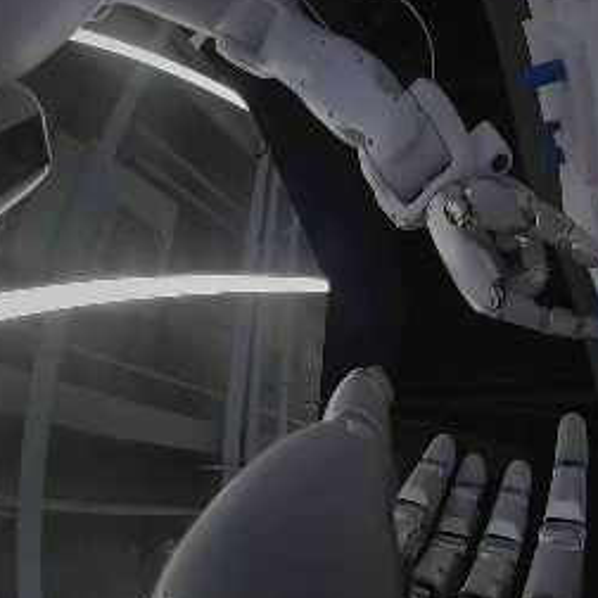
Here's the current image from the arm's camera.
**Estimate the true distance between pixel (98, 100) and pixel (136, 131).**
Roughly 0.47 m.

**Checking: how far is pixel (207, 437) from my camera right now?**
Roughly 2.04 m.

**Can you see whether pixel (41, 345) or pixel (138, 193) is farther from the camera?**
Pixel (138, 193).

